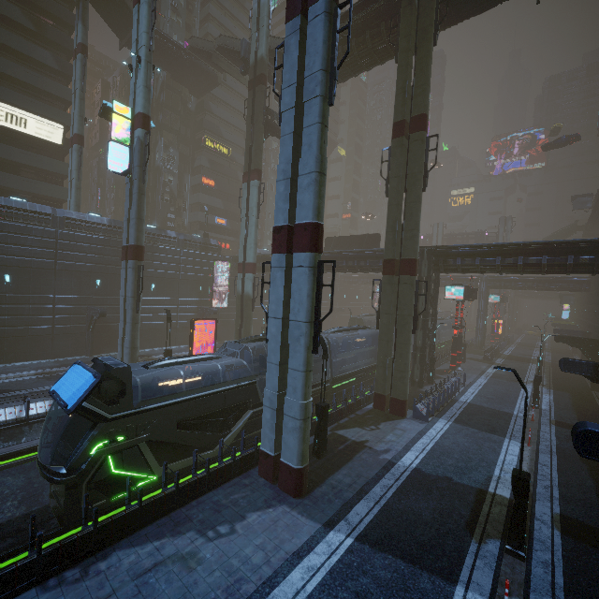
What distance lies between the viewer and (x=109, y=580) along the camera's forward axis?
7672 millimetres

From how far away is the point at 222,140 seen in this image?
5144 centimetres

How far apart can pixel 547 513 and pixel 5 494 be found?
21.0 meters

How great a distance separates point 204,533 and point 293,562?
292 cm

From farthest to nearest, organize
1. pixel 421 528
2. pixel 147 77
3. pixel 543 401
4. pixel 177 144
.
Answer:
pixel 177 144, pixel 543 401, pixel 147 77, pixel 421 528

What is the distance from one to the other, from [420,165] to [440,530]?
60.8 feet

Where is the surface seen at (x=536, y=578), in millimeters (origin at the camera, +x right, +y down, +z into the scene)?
(6727, 7922, 8492)

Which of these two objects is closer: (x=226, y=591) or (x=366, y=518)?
(x=226, y=591)

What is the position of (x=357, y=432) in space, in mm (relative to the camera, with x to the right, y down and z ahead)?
(3222, 7466, 16766)

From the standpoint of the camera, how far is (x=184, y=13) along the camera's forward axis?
46281 mm

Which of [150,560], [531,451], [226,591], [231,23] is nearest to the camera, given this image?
[226,591]

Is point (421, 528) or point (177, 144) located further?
point (177, 144)

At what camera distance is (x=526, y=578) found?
27.8 feet

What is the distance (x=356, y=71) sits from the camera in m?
27.4

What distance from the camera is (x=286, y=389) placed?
11.4 metres

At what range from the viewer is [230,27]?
51.0 meters

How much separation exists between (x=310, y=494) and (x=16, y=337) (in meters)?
29.1

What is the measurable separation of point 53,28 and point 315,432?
52.5 m

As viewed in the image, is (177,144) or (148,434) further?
(177,144)

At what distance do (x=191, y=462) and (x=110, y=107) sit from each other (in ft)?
98.2

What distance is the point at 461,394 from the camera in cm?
2489

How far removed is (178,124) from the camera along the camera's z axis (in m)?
46.8

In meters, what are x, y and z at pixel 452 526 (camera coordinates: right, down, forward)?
(5.24, 7.77, 10.25)
